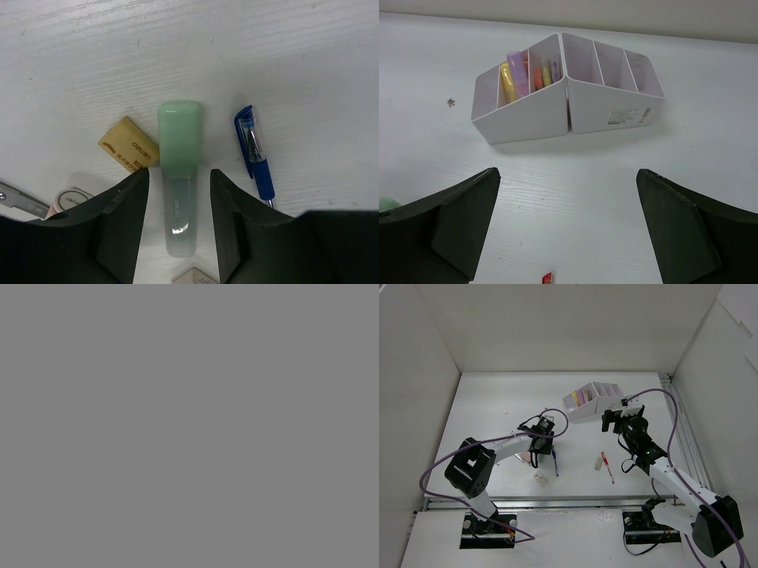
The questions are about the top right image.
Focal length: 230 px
<question>Tell me: the organizer at [557, 115] or pixel [705, 258], which is nearer the camera?
A. the organizer at [557, 115]
B. pixel [705, 258]</question>
<answer>B. pixel [705, 258]</answer>
<question>Can you measure pixel [546, 202] to the organizer at [557, 115]?
A. 0.069 m
B. 0.037 m
C. 0.020 m
D. 0.129 m</question>
<answer>D. 0.129 m</answer>
<question>the depth at pixel [668, 35]?
A. 0.518 m
B. 0.247 m
C. 0.358 m</question>
<answer>A. 0.518 m</answer>
<question>Who's closer to the camera, pixel [546, 202] or pixel [400, 30]?
A. pixel [546, 202]
B. pixel [400, 30]</question>
<answer>A. pixel [546, 202]</answer>
